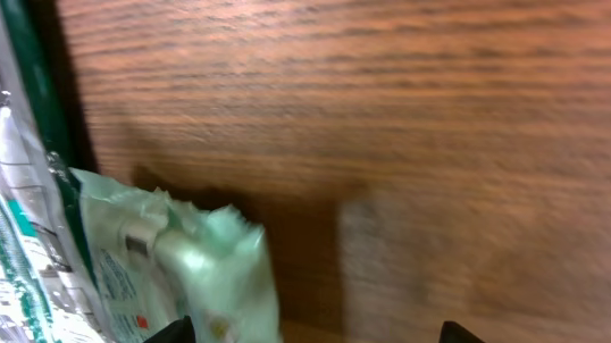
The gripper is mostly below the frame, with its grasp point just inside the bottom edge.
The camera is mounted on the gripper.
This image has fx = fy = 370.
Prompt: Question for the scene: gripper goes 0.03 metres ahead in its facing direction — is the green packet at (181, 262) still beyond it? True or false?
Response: false

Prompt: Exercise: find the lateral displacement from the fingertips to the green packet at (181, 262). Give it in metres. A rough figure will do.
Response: Maybe 0.04 metres to the left.

